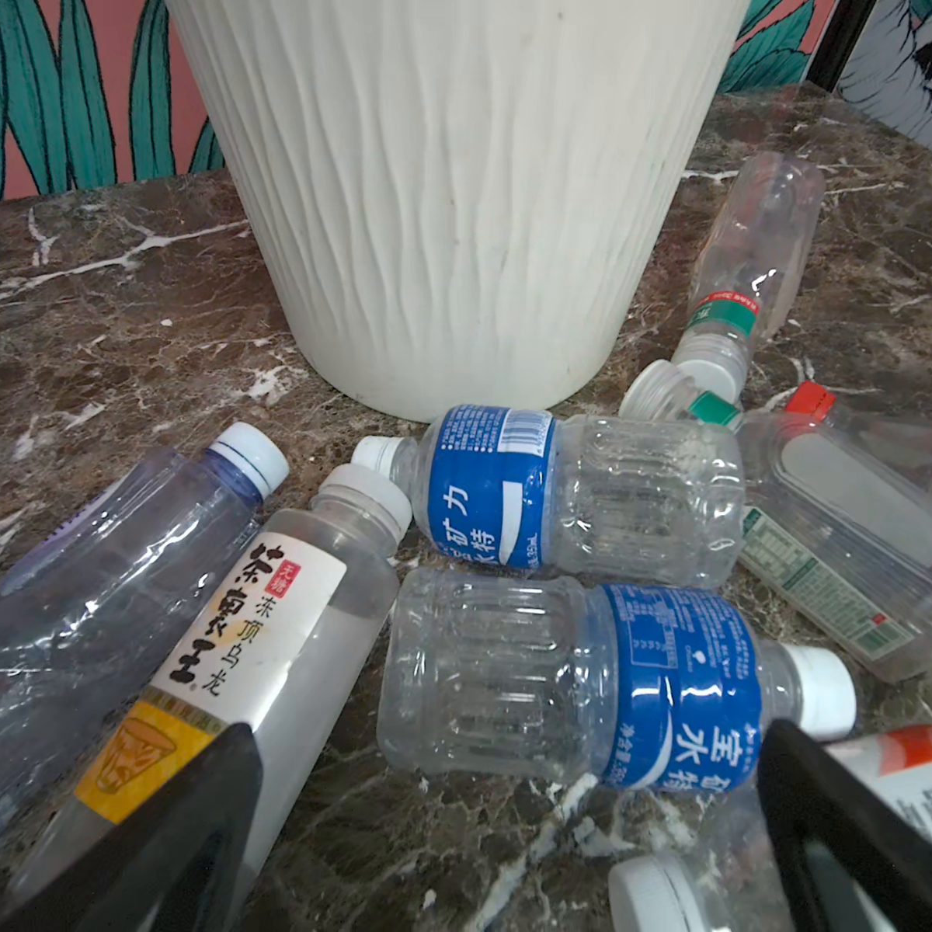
Question: Counting items across the picture from one side, which side, right or left, should you count from for the blue-labelled bottle @ (580, 686) to be counted before the bluish bottle @ (40, 645)?
Answer: right

Question: If I put my fingers on the left side of the bluish bottle @ (40, 645), from the camera's view, are they between the bluish bottle @ (40, 645) and the blue-labelled bottle @ (580, 686)?
Answer: no

